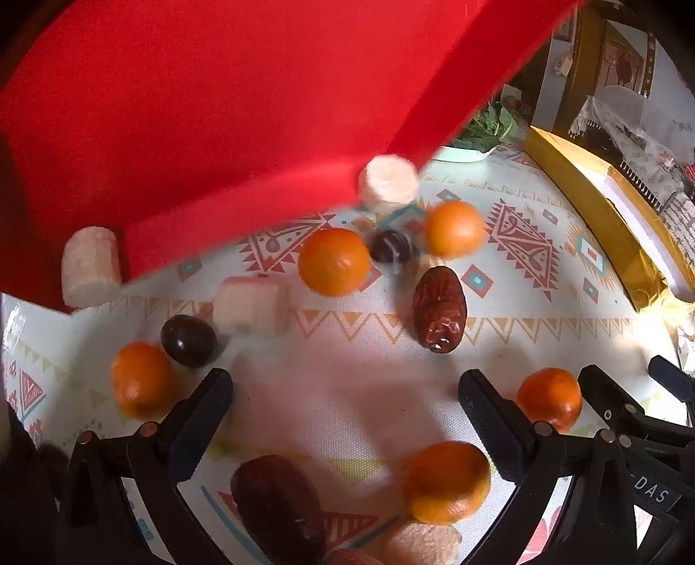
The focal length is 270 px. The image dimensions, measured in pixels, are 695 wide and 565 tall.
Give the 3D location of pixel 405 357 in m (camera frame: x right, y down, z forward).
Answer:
(0.028, 0.030, 0.123)

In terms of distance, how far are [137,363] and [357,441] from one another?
98mm

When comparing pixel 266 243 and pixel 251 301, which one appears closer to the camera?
pixel 251 301

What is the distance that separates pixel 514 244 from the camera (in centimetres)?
17.2

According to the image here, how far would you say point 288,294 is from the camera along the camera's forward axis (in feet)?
0.472

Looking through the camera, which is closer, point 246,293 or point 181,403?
point 181,403

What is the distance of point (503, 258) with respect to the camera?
16.3cm

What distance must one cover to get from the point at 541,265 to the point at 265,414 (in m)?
0.203

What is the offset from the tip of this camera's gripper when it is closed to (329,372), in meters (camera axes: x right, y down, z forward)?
(-0.007, 0.001, -0.012)

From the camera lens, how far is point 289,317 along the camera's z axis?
0.445ft

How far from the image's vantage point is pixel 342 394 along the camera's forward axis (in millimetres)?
112

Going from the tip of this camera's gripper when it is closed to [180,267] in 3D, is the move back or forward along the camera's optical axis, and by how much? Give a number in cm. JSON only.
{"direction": "forward", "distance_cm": 2.6}

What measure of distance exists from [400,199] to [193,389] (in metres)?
0.155

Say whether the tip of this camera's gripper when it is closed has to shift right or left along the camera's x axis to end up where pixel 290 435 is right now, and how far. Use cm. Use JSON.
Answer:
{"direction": "left", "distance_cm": 2.4}

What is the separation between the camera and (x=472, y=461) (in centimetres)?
7.0

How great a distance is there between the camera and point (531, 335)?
127 mm

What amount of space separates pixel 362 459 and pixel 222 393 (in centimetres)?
6.4

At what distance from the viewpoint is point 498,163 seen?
0.258 metres

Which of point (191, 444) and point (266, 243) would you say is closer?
point (191, 444)

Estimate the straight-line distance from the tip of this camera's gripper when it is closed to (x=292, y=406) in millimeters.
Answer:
36

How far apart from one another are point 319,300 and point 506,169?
0.274m

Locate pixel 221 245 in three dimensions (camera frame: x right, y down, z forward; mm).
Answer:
(-86, -33, 168)

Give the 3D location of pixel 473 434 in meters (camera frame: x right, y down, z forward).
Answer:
(0.057, 0.064, 0.099)

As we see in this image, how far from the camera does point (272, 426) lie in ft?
0.337

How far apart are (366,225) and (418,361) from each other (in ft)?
0.324

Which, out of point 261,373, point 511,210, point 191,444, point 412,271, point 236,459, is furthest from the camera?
point 511,210

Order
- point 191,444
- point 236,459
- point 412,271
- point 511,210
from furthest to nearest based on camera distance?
point 511,210
point 412,271
point 236,459
point 191,444
